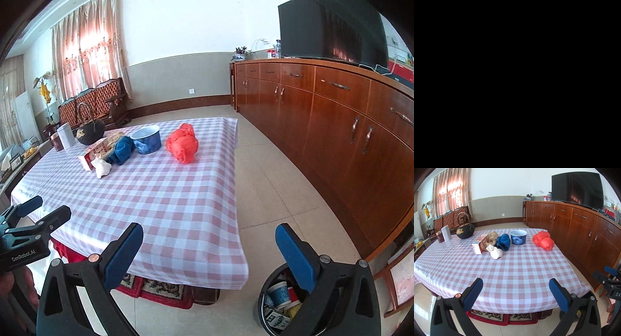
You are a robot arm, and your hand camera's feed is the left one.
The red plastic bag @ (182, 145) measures 62 millimeters across.
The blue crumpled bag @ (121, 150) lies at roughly 356 millimeters from the camera.
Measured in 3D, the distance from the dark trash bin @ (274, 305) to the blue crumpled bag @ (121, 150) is 656 millimeters.
